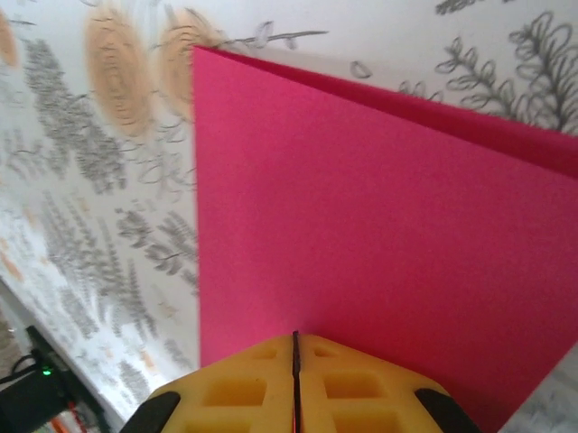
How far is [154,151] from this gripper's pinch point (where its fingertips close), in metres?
0.082

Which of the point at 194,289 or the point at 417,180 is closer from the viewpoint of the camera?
the point at 417,180

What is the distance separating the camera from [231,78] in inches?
3.31

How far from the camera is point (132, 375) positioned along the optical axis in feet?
0.826

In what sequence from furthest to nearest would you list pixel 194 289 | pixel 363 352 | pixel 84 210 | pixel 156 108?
pixel 84 210, pixel 194 289, pixel 156 108, pixel 363 352

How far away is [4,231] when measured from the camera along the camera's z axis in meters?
0.362

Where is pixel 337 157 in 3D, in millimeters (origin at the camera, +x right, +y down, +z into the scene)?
(9, -12, 70)

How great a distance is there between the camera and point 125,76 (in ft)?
0.385

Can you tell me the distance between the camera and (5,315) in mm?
624

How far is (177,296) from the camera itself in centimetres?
15.5

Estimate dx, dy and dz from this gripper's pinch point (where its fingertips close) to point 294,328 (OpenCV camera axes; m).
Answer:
(0.000, -0.005, 0.003)

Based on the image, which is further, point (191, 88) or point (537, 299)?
point (191, 88)

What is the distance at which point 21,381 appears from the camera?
0.413 m

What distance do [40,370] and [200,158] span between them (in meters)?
0.475

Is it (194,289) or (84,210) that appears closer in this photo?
(194,289)

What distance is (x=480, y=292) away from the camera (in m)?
0.061

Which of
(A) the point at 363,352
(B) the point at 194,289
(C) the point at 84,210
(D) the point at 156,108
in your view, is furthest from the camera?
(C) the point at 84,210

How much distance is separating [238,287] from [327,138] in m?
0.059

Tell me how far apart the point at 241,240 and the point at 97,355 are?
27.3cm

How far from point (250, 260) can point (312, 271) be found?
0.075ft

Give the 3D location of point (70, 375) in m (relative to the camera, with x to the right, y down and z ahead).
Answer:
(-0.260, 0.188, 0.411)

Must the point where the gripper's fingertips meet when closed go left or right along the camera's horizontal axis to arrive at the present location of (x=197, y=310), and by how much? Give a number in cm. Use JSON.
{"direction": "left", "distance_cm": 4.1}

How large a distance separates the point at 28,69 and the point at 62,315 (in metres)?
0.248

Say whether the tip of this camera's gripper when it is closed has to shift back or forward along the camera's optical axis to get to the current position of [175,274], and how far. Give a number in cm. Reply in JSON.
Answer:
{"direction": "forward", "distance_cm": 5.5}

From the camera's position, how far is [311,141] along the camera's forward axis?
0.241ft

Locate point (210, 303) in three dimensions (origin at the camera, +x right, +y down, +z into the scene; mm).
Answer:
(-29, 31, 126)
